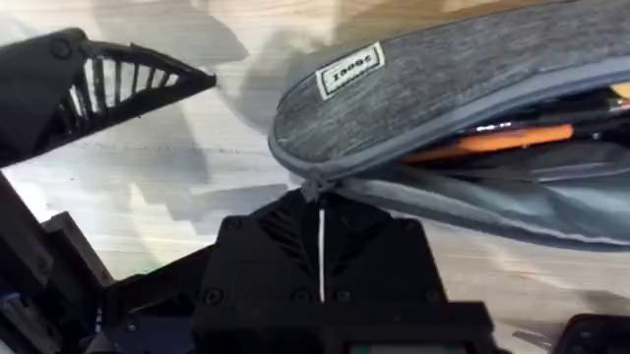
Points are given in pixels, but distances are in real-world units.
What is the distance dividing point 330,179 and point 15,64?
135 millimetres

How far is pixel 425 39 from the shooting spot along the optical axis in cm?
16.9

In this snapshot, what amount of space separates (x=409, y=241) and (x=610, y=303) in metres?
0.294

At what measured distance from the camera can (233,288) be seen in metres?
0.115

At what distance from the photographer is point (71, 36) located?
5.29 inches

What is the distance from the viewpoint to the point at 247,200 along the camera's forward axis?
11.35 inches

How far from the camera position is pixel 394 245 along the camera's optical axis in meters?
0.134

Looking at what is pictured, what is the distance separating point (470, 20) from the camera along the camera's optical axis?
0.566 feet

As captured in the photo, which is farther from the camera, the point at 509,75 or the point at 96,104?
the point at 96,104

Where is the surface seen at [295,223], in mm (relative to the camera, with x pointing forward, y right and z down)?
(151, -10, 22)

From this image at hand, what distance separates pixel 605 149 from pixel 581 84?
0.112m

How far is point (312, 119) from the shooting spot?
7.27 inches

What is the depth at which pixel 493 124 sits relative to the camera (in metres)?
0.197

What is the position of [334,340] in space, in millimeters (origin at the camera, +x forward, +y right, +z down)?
(93, 4, 44)

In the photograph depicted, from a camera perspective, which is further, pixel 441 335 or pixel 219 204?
pixel 219 204

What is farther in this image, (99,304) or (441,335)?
(99,304)

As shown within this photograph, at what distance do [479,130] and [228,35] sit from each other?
16.0 cm

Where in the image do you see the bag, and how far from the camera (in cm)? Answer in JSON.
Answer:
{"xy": [444, 88], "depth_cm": 13.9}
